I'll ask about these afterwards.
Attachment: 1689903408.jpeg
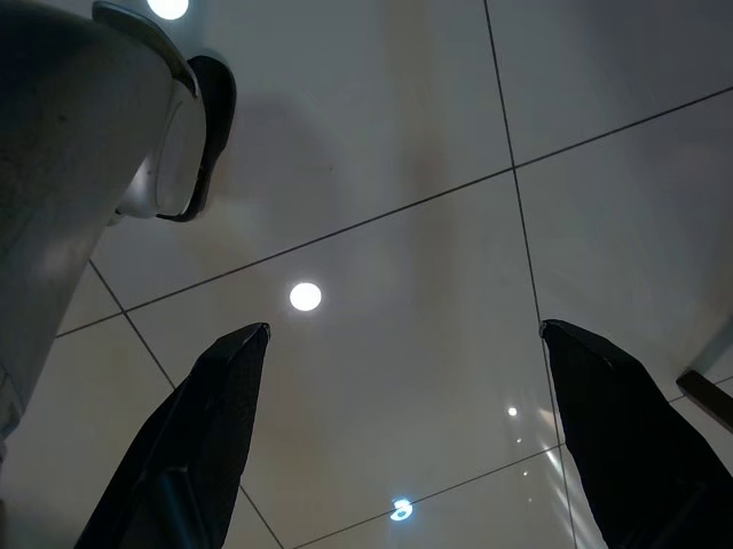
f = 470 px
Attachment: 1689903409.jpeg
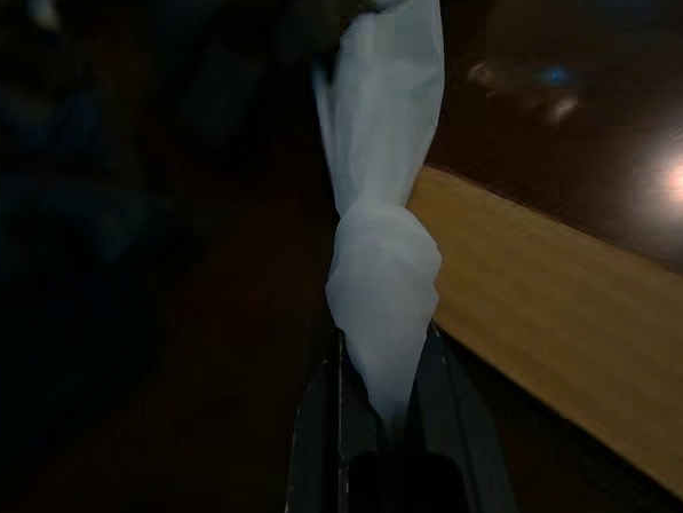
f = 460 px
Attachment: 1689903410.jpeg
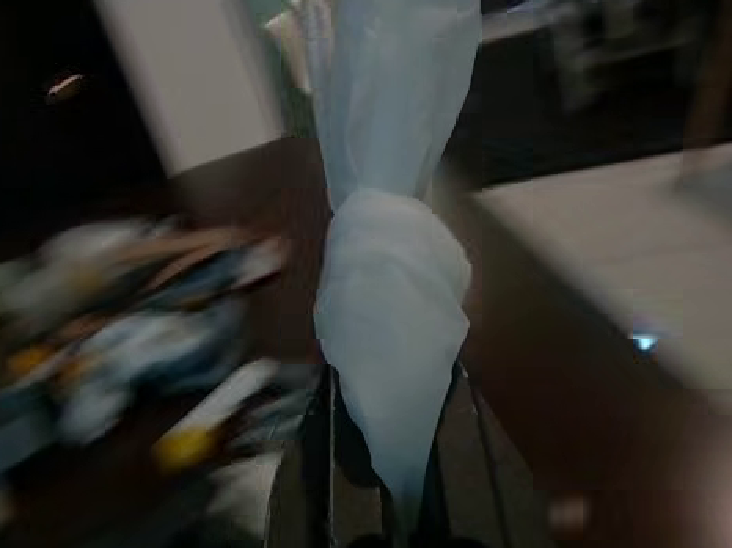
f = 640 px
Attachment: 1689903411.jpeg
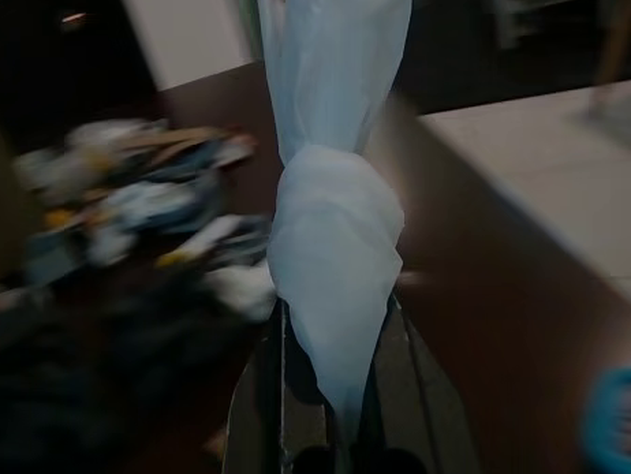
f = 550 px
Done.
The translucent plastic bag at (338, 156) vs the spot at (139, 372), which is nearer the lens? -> the translucent plastic bag at (338, 156)
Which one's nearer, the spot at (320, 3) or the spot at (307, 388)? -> the spot at (307, 388)
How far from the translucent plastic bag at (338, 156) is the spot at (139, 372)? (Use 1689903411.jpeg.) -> 297 millimetres
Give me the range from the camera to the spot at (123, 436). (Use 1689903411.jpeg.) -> 325 millimetres
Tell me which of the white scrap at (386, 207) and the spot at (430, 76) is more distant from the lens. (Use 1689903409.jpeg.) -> the spot at (430, 76)
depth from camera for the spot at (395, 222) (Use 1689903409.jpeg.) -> 94 millimetres
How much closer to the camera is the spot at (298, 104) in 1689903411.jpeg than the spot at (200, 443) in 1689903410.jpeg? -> 228 millimetres
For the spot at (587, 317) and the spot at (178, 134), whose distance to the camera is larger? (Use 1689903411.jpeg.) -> the spot at (178, 134)
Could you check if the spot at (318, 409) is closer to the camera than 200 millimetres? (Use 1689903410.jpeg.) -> yes
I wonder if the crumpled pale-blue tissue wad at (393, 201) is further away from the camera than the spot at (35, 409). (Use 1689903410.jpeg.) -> no
